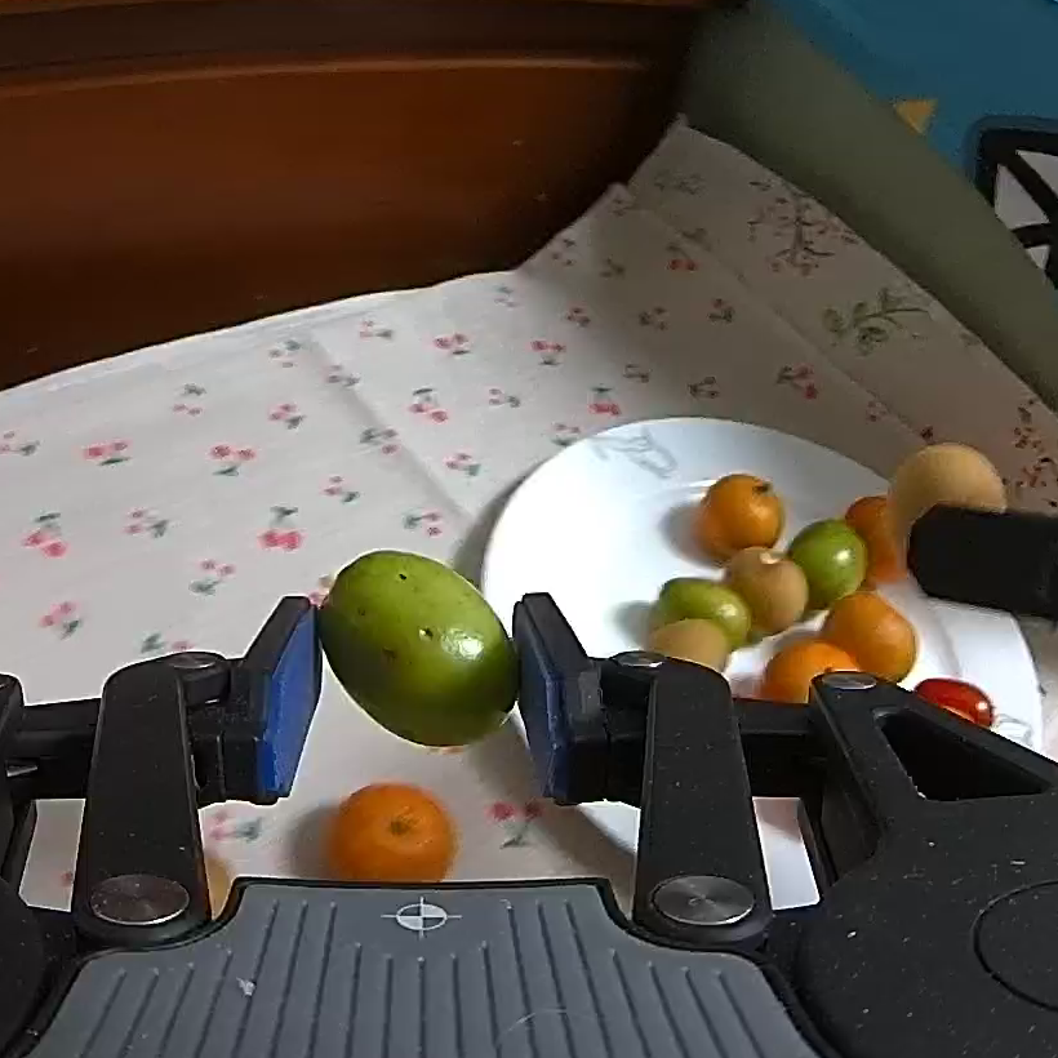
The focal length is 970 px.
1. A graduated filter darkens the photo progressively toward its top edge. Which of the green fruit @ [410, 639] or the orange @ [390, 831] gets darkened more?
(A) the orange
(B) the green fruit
(B)
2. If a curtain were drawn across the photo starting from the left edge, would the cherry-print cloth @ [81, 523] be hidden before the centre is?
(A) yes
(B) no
(A)
